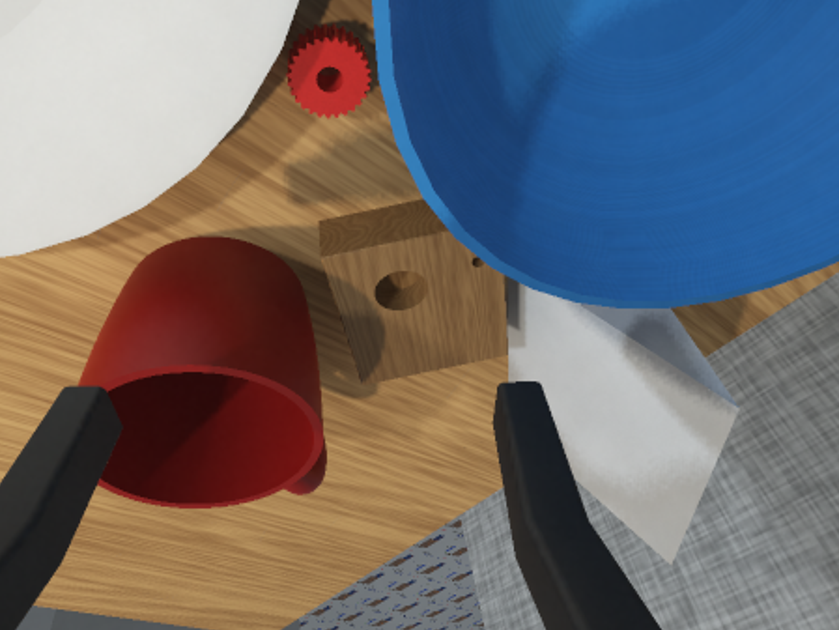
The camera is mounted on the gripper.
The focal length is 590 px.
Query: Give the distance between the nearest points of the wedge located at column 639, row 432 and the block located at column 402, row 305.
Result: 0.5 cm
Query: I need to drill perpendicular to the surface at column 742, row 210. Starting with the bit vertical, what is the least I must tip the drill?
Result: 65°
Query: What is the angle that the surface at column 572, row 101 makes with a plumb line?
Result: 55°
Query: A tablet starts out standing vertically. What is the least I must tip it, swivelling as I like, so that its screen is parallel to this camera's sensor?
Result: 44°
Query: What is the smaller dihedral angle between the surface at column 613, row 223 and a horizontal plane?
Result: 59°
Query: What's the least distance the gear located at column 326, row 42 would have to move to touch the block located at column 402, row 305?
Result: 4.2 cm
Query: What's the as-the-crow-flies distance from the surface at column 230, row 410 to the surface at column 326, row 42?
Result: 14.4 cm
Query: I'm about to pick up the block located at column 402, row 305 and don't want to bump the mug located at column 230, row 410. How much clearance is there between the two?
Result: 1.1 cm
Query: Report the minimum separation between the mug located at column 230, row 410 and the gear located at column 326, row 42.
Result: 5.7 cm
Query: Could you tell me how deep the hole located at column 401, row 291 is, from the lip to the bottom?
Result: 1.1 cm
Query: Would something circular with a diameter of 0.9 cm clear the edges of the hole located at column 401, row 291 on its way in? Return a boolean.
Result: True
